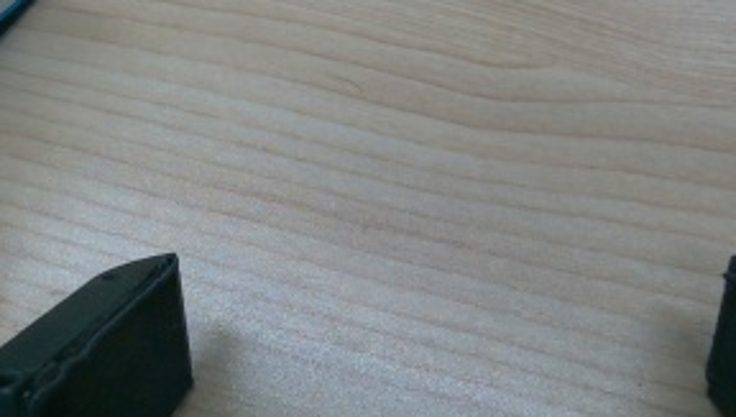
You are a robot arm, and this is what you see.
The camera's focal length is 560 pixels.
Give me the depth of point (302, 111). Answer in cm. 12.6 cm
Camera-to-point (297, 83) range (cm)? 13.0 cm
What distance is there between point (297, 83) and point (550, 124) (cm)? 5.7 cm
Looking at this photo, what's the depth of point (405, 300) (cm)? 10.2 cm
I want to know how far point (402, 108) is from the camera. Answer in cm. 12.5 cm
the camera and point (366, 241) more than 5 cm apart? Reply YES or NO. YES
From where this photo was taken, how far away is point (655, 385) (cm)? 9.2 cm
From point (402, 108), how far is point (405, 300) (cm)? 4.5 cm
